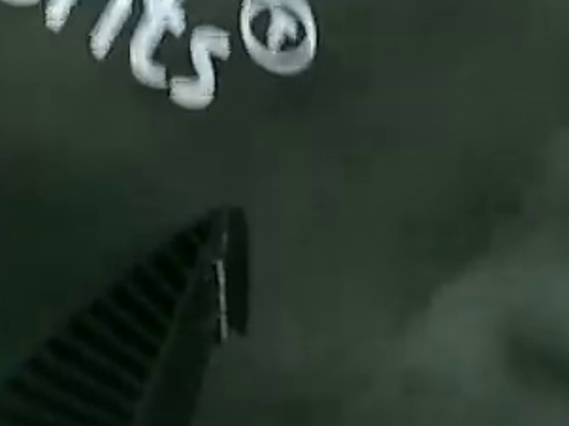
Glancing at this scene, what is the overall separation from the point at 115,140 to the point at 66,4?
26mm

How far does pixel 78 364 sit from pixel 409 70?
7.3cm

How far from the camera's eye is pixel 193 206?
158mm

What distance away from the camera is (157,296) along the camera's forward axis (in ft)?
0.38

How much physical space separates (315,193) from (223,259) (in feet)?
0.11

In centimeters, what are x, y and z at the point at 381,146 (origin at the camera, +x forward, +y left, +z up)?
(14.7, -1.7, 1.2)

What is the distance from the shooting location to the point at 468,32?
0.14 m

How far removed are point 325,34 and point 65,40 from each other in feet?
0.16

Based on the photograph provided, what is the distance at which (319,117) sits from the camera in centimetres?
14.8

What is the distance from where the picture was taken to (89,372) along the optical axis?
100 mm

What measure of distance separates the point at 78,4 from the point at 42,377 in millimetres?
79

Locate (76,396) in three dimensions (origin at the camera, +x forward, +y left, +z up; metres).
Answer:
(0.096, 0.023, -0.020)

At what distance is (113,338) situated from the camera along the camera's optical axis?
0.11 metres

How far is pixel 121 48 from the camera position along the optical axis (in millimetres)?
154

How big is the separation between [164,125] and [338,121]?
32 millimetres

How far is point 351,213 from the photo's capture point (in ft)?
0.50

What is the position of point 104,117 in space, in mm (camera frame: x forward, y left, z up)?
(157, 33, 18)

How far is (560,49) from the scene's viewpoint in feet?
0.44
